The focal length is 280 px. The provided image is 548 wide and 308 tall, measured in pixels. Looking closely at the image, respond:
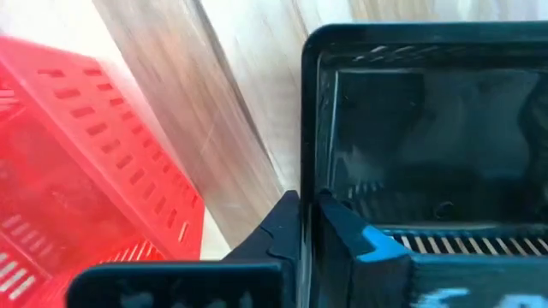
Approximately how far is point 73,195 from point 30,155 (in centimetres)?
2.9

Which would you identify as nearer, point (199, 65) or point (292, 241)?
point (292, 241)

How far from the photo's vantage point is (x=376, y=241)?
6.6cm

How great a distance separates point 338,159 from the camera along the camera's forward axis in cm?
13.2

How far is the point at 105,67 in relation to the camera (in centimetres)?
12.9

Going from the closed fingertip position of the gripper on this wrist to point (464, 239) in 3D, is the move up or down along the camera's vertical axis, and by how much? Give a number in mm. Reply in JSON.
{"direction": "down", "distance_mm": 24}

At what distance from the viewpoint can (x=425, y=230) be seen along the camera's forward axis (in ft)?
0.467

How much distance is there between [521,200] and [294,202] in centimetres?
12.4

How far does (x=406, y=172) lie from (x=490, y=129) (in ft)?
0.136

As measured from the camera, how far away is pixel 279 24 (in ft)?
0.392

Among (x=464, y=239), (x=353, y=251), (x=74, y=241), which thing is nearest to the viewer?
(x=353, y=251)

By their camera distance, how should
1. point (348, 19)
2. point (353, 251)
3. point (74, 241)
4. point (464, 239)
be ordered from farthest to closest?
point (74, 241), point (464, 239), point (348, 19), point (353, 251)

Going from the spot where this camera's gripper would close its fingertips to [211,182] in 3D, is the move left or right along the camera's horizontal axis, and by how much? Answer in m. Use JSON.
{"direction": "left", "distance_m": 0.047}

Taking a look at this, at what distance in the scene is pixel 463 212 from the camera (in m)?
0.140

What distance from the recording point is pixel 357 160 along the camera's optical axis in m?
0.132

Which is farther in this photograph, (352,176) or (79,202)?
(79,202)

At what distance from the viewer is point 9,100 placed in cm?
13.4

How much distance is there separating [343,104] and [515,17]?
0.257 feet

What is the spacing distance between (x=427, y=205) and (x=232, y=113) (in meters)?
0.108

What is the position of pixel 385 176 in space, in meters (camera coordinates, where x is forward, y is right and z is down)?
(0.135, 0.053, 0.011)

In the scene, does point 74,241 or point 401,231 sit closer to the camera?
point 401,231

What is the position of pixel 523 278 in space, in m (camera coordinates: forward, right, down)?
(0.035, 0.031, 0.016)

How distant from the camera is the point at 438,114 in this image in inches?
4.90

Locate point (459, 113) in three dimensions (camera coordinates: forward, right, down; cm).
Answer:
(12.4, 8.2, -1.9)

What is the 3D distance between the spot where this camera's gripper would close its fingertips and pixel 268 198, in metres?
0.047

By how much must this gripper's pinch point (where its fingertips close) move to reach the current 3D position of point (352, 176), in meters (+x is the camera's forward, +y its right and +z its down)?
(0.026, 0.026, -0.008)
